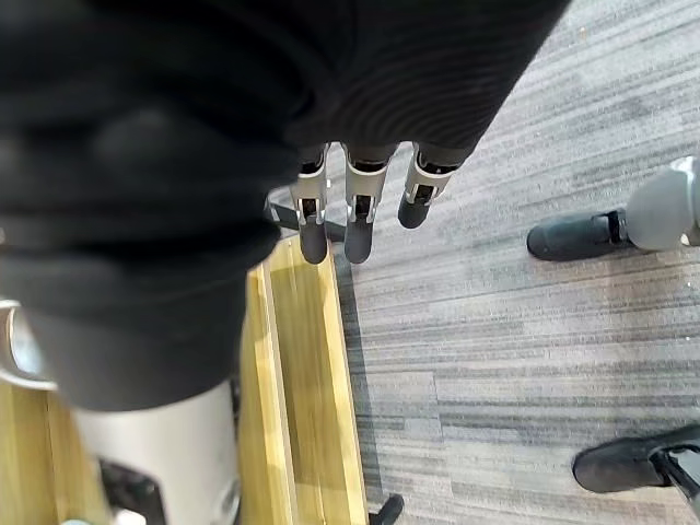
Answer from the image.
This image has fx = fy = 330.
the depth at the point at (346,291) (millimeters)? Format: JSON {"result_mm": 696}
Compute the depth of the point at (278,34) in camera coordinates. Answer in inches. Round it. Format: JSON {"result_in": 2}
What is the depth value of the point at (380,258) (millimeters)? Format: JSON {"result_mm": 655}
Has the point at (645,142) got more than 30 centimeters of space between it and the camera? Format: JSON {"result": true}
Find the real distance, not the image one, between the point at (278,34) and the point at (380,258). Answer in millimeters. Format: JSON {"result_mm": 615}
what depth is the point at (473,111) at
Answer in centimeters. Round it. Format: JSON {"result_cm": 7}
